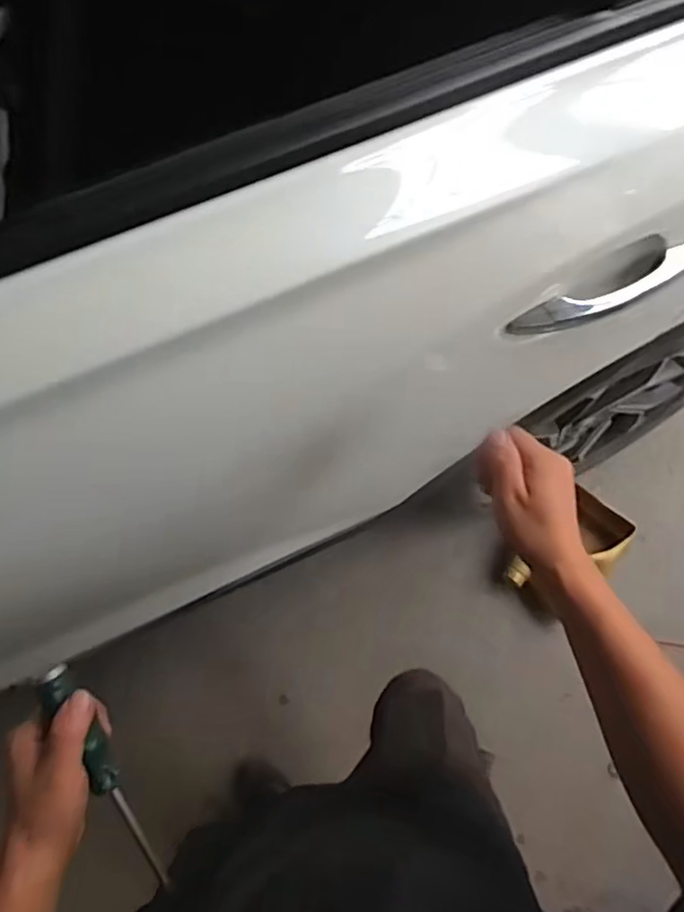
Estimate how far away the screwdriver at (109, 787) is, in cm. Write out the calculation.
Opposite edges: (44, 676), (168, 880)
True size across the line of sight: about 16.9 cm
Size in the image = sqrt((168 - 44)^2 + (880 - 676)^2) = 239 px
Focal length: about 630 px
Depth = focal length * true size / size in the image = 630 * 16.9 / 239 = 44.5 cm
